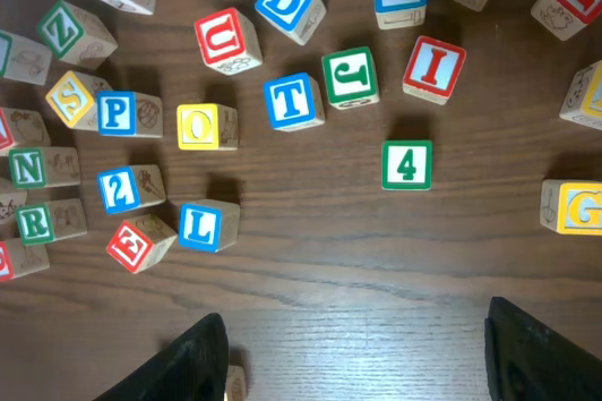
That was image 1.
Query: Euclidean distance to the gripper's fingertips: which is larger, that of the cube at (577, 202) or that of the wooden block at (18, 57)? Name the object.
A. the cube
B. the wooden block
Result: B.
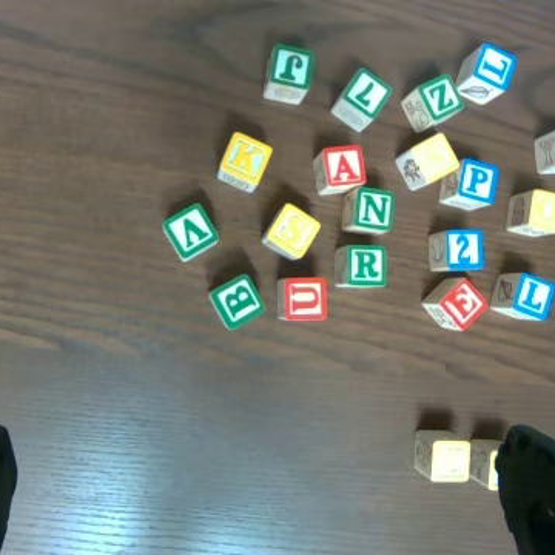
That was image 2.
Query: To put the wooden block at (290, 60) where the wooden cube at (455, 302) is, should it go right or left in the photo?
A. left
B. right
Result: B.
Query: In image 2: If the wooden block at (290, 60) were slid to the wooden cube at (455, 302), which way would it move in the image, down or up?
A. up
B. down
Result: B.
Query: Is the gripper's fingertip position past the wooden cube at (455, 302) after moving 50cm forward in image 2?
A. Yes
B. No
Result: A.
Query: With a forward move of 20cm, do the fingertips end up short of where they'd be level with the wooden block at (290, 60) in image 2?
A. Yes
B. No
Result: A.
